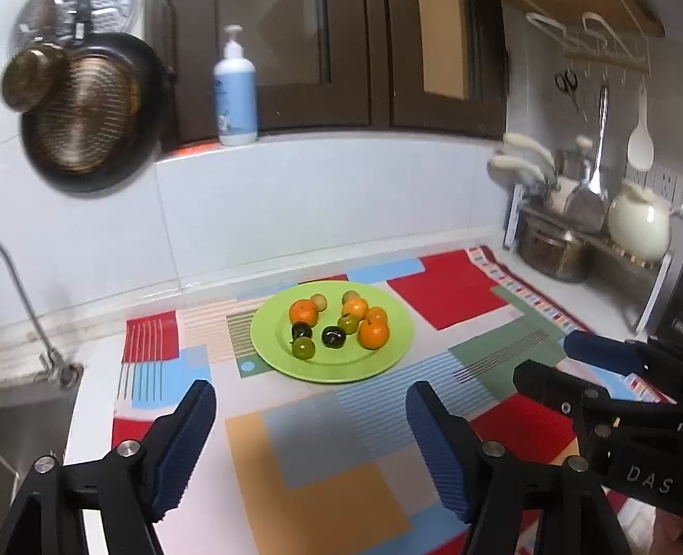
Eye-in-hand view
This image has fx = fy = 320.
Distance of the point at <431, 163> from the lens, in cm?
55.6 centimeters
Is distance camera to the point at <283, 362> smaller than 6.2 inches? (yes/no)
no
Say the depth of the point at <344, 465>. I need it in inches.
10.3 inches
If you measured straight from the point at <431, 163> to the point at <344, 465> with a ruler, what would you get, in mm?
515 millimeters
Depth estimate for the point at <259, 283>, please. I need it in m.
0.502 meters
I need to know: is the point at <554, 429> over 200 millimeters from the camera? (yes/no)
yes
